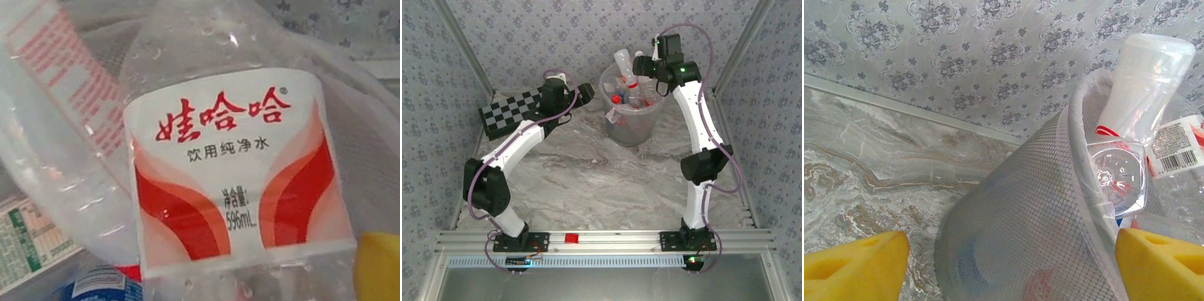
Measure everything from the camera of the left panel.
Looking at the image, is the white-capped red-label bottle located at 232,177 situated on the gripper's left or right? Right
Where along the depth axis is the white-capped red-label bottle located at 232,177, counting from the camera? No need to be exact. 12 cm
